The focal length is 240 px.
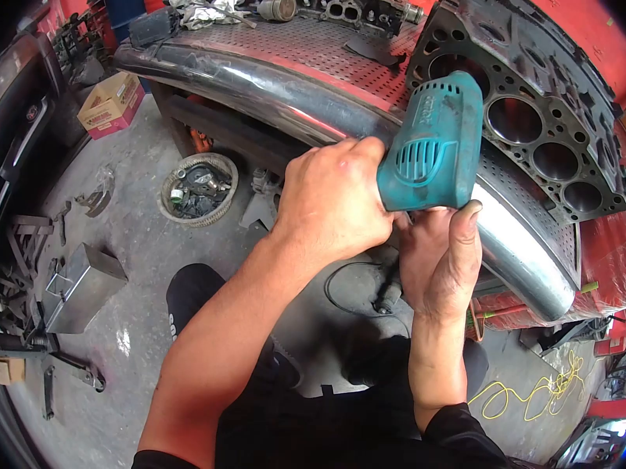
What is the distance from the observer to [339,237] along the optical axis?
0.18 m

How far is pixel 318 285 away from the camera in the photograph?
0.80 m

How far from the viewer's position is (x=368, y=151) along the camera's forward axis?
0.566 ft

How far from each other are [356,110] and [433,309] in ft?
0.78

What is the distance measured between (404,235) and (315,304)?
1.942 ft

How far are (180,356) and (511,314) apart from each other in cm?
95.2

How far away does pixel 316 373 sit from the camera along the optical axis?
690 millimetres

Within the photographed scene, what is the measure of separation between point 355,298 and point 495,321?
1.994 feet

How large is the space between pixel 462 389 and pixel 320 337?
1.754 feet

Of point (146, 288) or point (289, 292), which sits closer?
point (289, 292)

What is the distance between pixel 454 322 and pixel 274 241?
0.599 feet

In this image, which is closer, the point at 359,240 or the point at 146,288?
the point at 359,240

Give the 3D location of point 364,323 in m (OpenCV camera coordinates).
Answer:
(0.176, 0.307, 0.782)

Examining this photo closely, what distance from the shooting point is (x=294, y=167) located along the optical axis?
19.8 centimetres

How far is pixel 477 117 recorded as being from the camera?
149 millimetres

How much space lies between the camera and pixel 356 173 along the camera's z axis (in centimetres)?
16.3

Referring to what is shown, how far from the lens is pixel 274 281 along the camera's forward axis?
175 mm

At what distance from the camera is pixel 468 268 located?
0.512 ft

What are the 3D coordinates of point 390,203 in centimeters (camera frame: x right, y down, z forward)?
(5.8, -2.4, 17.3)

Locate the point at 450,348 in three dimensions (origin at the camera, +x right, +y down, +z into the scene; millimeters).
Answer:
(151, 124, 211)
